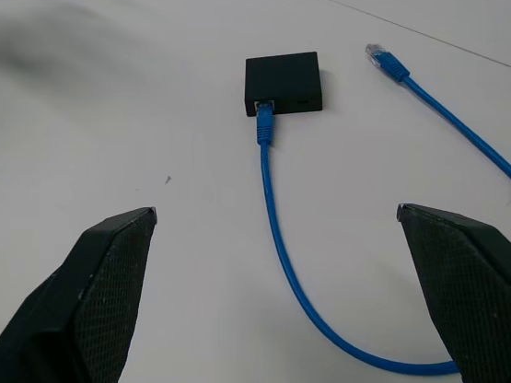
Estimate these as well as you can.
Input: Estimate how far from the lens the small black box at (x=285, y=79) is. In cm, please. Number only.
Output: 25.4
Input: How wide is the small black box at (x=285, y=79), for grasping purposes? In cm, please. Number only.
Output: 5.1
